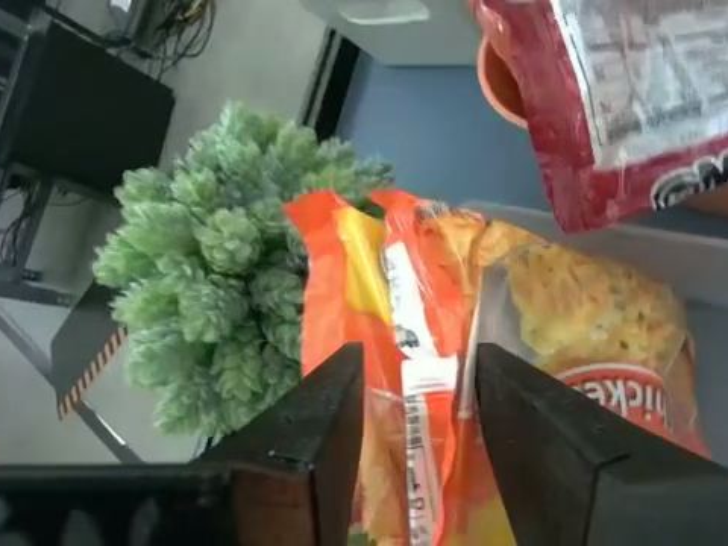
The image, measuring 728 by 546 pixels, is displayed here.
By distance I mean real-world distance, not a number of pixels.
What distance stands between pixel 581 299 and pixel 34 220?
2.906 meters

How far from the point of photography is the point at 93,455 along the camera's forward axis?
2151 mm

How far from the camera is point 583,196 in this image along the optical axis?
12.4cm

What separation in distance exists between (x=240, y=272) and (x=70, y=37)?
241.1 centimetres

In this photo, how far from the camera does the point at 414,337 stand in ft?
0.385

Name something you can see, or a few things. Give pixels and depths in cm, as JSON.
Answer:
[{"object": "orange noodle packet", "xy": [552, 317], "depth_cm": 12.3}]

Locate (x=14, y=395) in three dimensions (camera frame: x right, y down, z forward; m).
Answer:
(-2.007, 0.701, 2.837)

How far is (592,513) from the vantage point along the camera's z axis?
5.8 cm

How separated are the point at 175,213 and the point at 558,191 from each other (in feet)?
0.422

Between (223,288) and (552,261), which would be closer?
(552,261)

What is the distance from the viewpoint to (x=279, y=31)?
2014mm

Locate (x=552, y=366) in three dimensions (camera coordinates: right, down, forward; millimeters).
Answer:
(47, 23, 121)

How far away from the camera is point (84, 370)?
93.37 inches

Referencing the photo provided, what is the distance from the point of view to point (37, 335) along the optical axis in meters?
2.819

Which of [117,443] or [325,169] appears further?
[117,443]

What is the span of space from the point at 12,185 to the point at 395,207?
9.469ft

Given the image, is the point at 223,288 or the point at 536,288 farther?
the point at 223,288

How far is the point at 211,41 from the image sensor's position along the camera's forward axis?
234.5 centimetres
